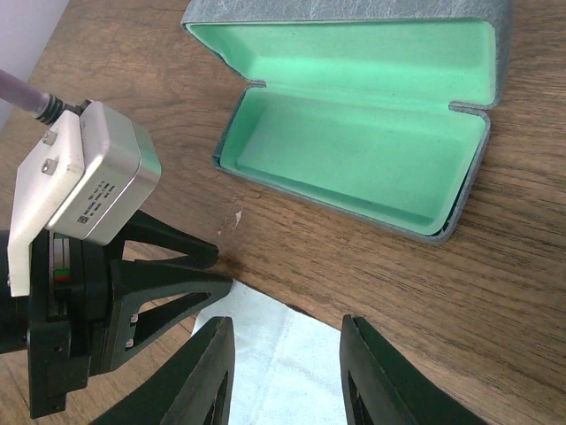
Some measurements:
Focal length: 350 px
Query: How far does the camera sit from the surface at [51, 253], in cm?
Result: 14.8 centimetres
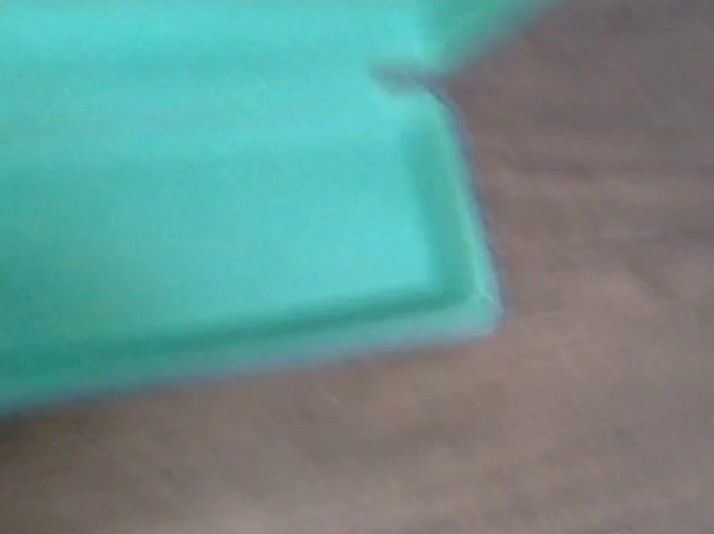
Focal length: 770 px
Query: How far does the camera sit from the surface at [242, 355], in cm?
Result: 17.3 centimetres
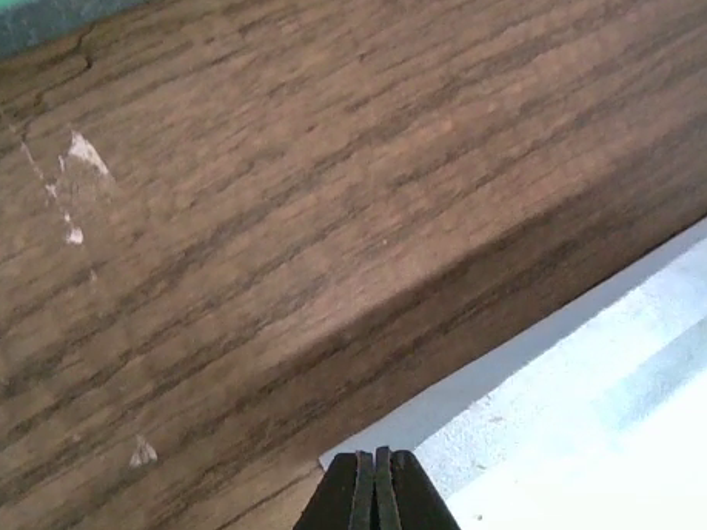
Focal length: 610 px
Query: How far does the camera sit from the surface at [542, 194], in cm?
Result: 15.0 centimetres
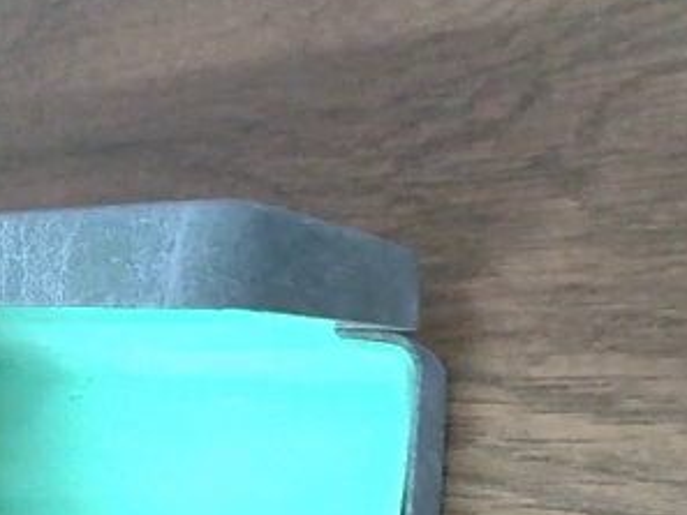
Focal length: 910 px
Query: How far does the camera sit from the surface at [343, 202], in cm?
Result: 22.1 centimetres
